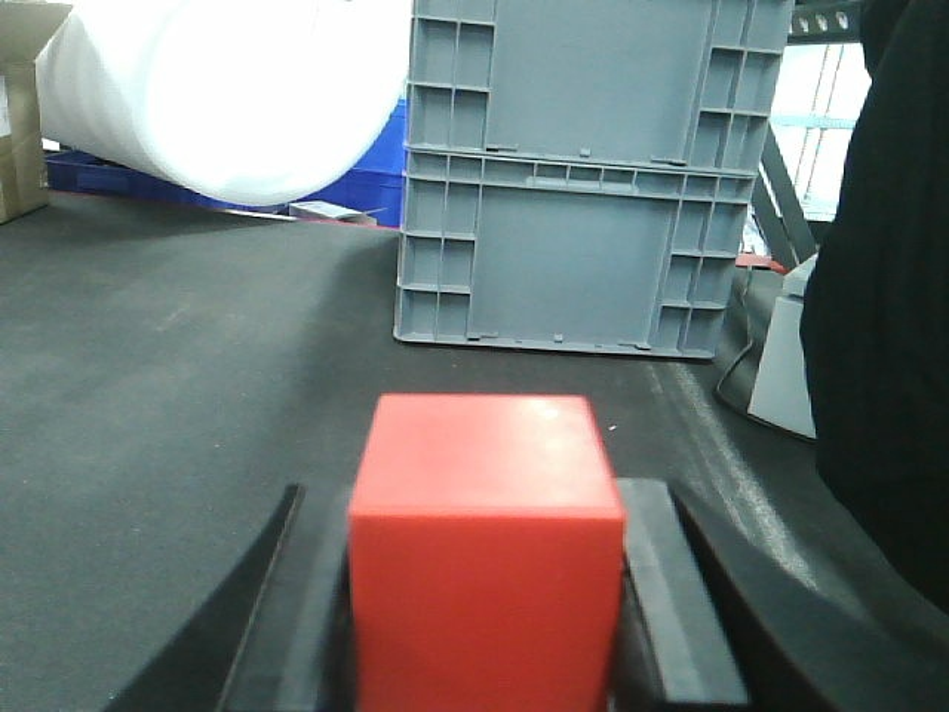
Question: Measure the width of the grey crate from the image. Roughly is fine. Tell me briefly.
Answer: Somewhere near 221 mm.

Question: Measure longest side of the grey crate. Roughly is fine. Tell me briefly.
Answer: Probably 388 mm.

Question: Depth check: which is nearer the camera, the grey crate or the red block? Tell me briefly.
Answer: It's the red block.

